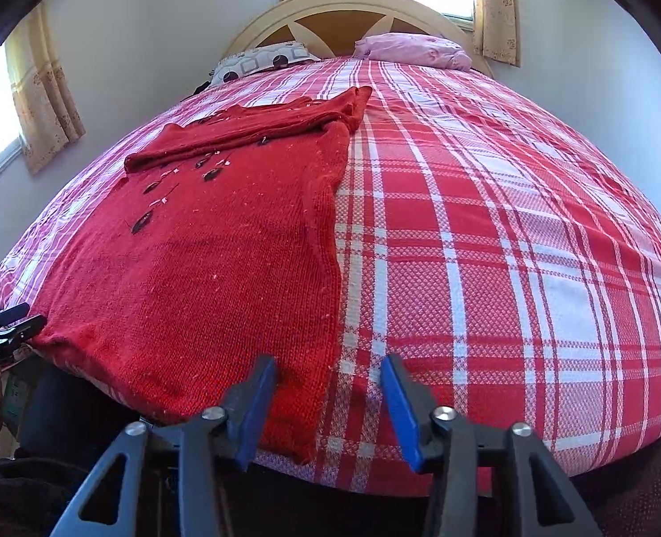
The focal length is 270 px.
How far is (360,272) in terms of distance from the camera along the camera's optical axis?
0.152m

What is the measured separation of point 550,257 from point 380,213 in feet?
0.407

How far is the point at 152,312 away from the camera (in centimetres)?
14.2

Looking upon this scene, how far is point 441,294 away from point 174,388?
14.8cm

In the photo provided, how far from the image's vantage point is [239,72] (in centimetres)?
111.7

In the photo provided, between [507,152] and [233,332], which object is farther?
[507,152]

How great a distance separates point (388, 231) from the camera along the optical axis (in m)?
0.167

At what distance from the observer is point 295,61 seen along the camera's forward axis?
3.766ft

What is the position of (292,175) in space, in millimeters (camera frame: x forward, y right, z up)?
(213, -31, 76)

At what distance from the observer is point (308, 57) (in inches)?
45.08

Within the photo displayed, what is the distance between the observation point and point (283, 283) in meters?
0.144

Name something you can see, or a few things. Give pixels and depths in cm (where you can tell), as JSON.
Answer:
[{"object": "curved headboard", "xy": [346, 15]}, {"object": "grey patterned pillow", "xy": [261, 59], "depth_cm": 110.9}, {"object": "pink pillow", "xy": [412, 48]}, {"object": "bedspread", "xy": [501, 250], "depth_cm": 14.8}]

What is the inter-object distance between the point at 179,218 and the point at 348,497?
23.4 cm

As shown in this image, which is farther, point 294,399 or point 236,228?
point 236,228

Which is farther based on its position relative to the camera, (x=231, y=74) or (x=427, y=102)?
(x=231, y=74)

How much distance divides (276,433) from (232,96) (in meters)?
0.935

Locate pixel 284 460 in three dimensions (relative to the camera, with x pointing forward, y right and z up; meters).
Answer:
(0.103, -0.021, -0.089)

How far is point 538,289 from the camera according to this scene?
0.425 feet
